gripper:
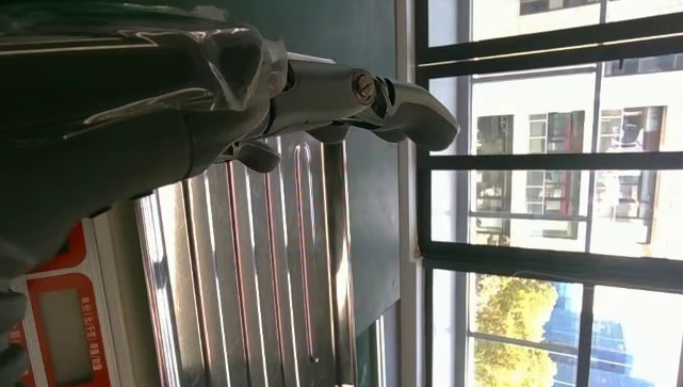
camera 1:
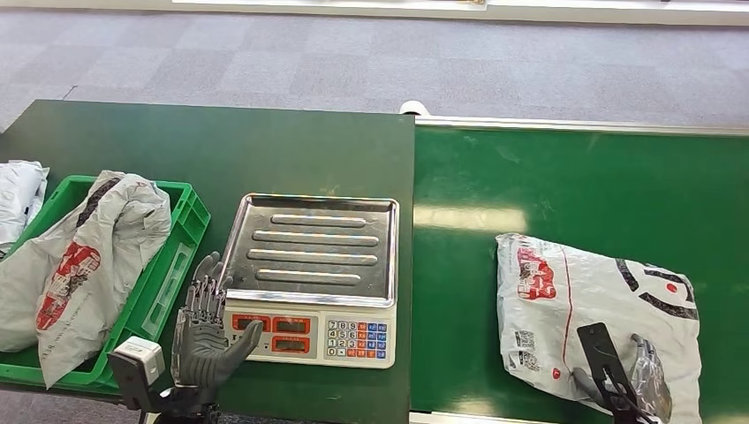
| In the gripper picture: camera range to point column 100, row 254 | 8.0 inches |
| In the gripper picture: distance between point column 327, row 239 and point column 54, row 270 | 9.1 inches |
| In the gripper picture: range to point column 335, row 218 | 15.4 inches |
